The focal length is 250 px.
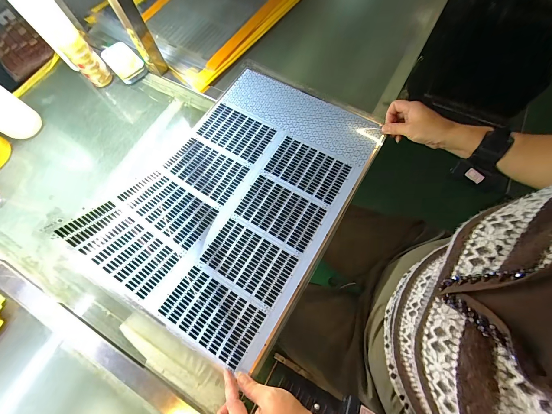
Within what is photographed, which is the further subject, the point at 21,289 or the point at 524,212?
the point at 21,289

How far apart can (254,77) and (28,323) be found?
0.61m

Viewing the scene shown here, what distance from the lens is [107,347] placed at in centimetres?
39.2

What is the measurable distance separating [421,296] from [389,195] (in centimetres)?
23.7

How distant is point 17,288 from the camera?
42.6 cm

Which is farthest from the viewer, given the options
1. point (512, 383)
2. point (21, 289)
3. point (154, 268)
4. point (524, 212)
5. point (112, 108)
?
point (112, 108)

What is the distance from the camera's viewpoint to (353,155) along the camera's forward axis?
1.600 ft

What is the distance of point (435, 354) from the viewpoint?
21.0cm

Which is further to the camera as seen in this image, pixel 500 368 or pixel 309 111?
pixel 309 111

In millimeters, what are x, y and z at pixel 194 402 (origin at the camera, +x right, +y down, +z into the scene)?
(-120, 287, 368)

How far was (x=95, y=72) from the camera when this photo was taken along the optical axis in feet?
1.75

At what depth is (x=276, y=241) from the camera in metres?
0.44

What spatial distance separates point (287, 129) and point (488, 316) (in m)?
0.43

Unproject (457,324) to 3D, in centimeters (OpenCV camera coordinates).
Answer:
(15.1, 9.8, 20.8)

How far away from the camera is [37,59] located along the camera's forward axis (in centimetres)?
94.1

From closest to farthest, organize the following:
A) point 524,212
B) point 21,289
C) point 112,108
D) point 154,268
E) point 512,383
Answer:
point 512,383
point 524,212
point 154,268
point 21,289
point 112,108

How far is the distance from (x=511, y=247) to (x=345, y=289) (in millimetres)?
354

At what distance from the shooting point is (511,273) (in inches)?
7.97

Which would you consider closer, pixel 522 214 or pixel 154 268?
pixel 522 214

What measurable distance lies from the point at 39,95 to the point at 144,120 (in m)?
0.27

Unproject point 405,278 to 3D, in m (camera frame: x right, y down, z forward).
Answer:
(0.223, 0.123, 0.430)

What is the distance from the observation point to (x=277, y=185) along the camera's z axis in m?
0.47

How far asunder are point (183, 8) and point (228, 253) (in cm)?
65.1
